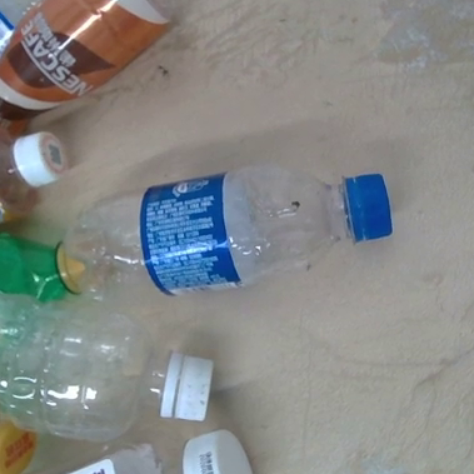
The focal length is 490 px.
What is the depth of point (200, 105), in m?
0.302
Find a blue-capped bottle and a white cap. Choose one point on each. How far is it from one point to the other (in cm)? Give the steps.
Blue-capped bottle: pixel (238, 228), depth ≈ 21.8 cm
White cap: pixel (216, 468), depth ≈ 21.2 cm
Gap in the image plane ≈ 10.4 cm
Depth gap = 21.8 - 21.2 = 0.6 cm
Straight-line distance = √(gap in the image plane² + depth gap²) = √(10.4² + 0.6²) = 10.4 cm
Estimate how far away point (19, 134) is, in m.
0.332
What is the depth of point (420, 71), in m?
0.263
